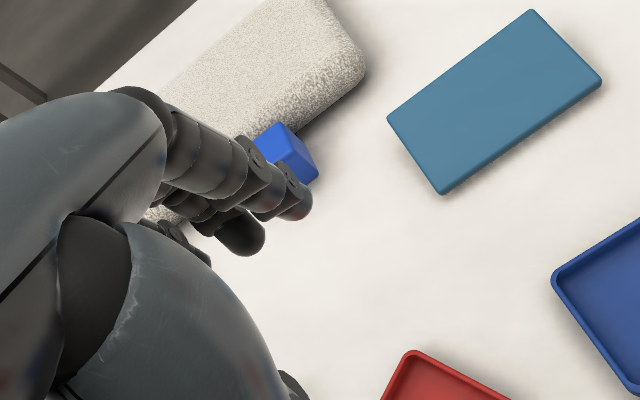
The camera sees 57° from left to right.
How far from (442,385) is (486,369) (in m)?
0.032

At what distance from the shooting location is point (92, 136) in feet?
0.330

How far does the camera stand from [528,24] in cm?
47.8

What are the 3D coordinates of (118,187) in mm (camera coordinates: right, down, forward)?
(-34, -2, 99)

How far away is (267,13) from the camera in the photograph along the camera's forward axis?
0.671 meters

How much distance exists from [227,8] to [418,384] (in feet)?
2.018

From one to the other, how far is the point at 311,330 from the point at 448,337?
12.1 centimetres

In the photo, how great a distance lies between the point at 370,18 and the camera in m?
0.646

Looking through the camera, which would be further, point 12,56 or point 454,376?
point 12,56

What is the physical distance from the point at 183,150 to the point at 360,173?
0.409 metres

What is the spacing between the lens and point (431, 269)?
0.456m

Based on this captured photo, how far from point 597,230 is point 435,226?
12.0cm

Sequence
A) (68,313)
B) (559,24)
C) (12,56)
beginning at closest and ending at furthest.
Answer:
(68,313)
(559,24)
(12,56)

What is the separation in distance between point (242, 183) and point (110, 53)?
10.540 ft

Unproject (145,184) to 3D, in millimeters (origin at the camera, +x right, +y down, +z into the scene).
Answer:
(-33, -3, 110)

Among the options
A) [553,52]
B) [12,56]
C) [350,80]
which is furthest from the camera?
[12,56]

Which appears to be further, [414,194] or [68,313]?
[414,194]

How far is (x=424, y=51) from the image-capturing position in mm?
575

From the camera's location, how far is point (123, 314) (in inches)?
3.22

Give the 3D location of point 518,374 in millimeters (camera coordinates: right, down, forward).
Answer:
(130, 114, 384)

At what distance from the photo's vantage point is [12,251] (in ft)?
0.232

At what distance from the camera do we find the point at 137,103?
123 mm
